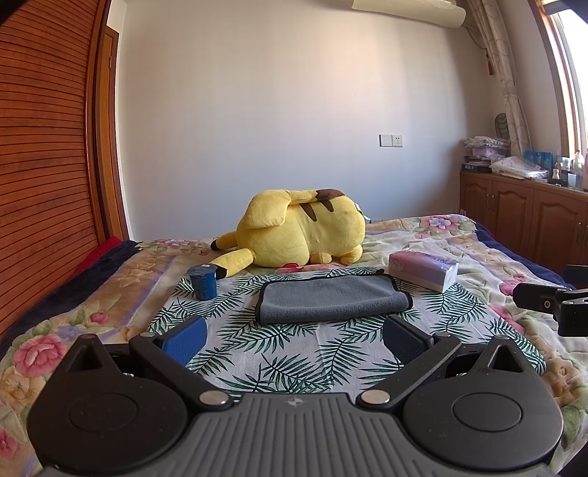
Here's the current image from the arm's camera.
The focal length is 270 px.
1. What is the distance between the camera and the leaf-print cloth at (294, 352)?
1.3 feet
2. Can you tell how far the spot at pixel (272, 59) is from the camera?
4.7 feet
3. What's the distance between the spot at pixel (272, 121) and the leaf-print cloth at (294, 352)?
5.1 feet
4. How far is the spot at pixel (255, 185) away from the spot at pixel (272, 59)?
2.8 feet
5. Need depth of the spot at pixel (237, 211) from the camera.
5.7 feet
